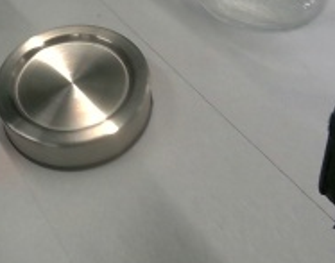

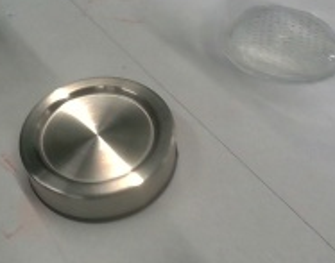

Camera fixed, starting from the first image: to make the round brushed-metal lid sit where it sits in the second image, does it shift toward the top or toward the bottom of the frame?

toward the bottom

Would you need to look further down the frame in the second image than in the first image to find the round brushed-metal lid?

yes

